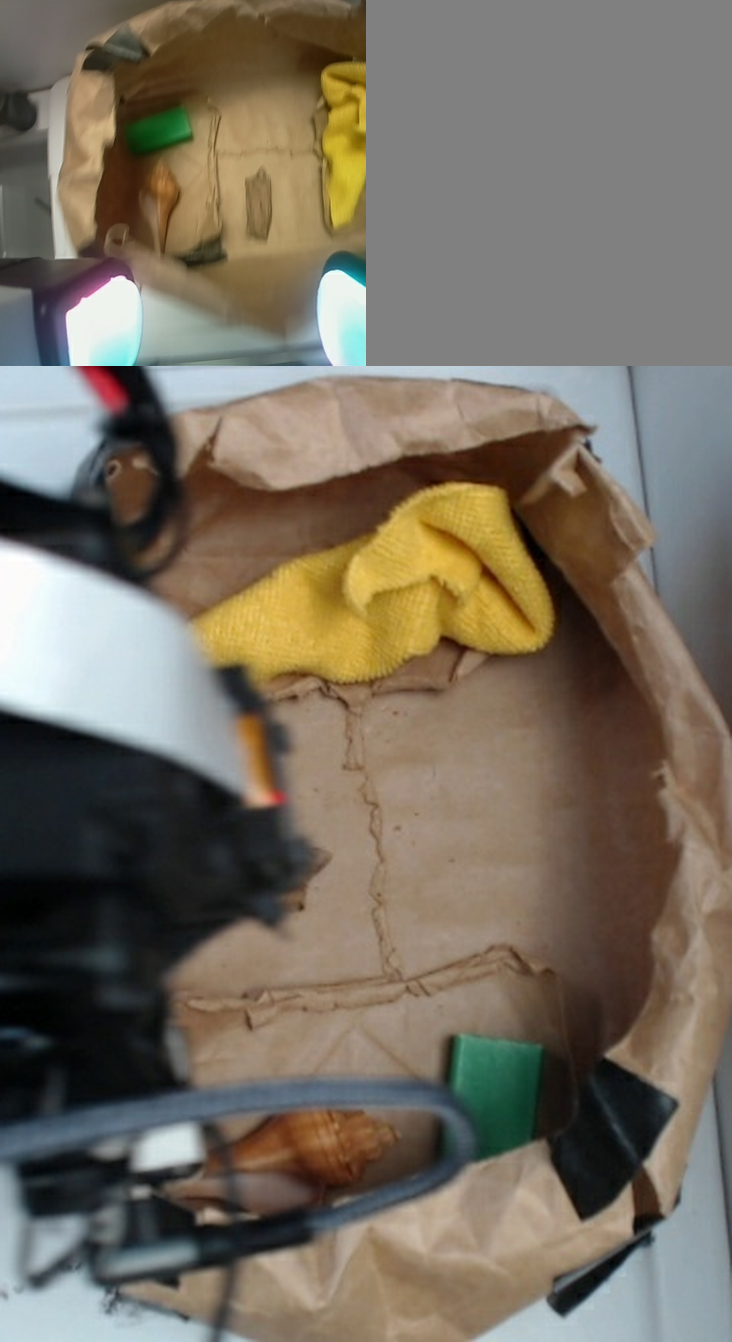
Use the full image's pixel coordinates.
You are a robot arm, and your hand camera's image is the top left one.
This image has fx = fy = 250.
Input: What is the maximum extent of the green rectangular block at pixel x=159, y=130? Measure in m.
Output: 0.064
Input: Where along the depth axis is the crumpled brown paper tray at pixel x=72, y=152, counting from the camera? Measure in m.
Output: 0.144
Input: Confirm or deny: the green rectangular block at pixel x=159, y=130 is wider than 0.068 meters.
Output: no
